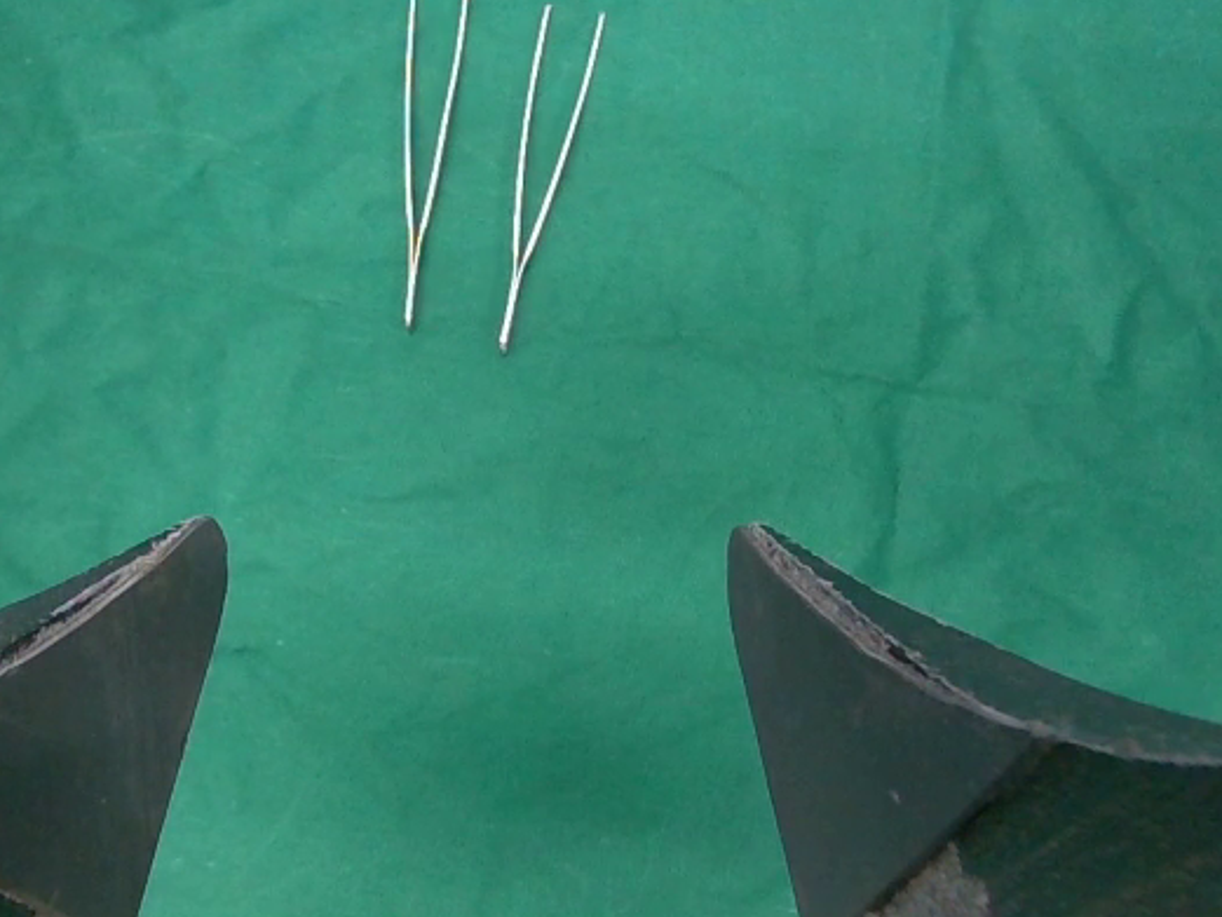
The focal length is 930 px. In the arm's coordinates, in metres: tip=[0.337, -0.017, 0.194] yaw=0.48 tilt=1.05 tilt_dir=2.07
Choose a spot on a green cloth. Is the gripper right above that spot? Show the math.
Green cloth: at (897, 282)
Going straight down, the gripper lands at: (522, 567)
Gap right in the picture ≈ 0.134 m
Gap up in the picture ≈ 0.101 m
Picture right, in the arm's axes = (cos(yaw), sin(yaw)) = (cos(0.48), sin(0.48)) = (0.887, 0.462)
Picture up, in the arm's axes = (-sin(yaw), cos(yaw)) = (-0.462, 0.887)
Move = gap right * picture right + gap up * picture up = 0.134 * (0.887, 0.462) + 0.101 * (-0.462, 0.887) = (0.072, 0.151) m
Target = tip + move = (0.337, -0.017) + (0.072, 0.151) = (0.409, 0.134) m
Length of the move = sqrt(0.072^2 + 0.151^2) = 0.167 m
Lined up (within 0.02 m)? 0.167 >= 0.02, so no
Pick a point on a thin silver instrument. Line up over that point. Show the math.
Thin silver instrument: at (416, 226)
Going straight down, the gripper lands at: (522, 567)
Gap right in the picture ≈ -0.040 m
Gap up in the picture ≈ 0.125 m
Picture right, in the arm's axes = (cos(yaw), sin(yaw)) = (cos(0.48), sin(0.48)) = (0.887, 0.462)
Picture up, in the arm's axes = (-sin(yaw), cos(yaw)) = (-0.462, 0.887)
Move = gap right * picture right + gap up * picture up = -0.040 * (0.887, 0.462) + 0.125 * (-0.462, 0.887) = (-0.093, 0.092) m
Target = tip + move = (0.337, -0.017) + (-0.093, 0.092) = (0.244, 0.075) m
Length of the move = sqrt((-0.093)^2 + 0.092^2) = 0.131 m
Lined up to begin with (within 0.02 m)? 0.131 >= 0.02, so no
